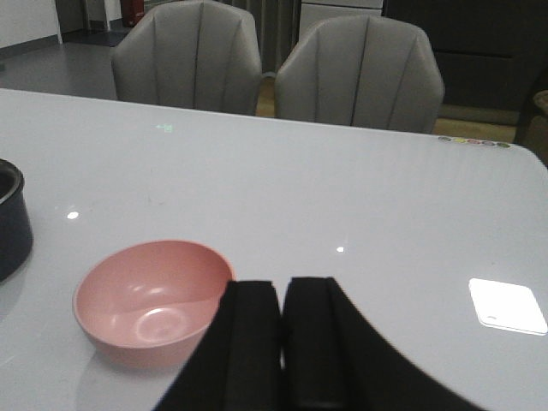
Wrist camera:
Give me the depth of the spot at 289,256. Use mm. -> About 502 millimetres.
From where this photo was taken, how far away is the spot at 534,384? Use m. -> Roughly 0.369 metres.
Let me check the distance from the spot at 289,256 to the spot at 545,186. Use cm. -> That's roughly 47.8 centimetres.
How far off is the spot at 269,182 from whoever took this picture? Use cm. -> Depth: 66.0 centimetres.
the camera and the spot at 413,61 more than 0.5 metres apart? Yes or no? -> Yes.
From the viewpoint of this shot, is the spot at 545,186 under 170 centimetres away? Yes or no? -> Yes.
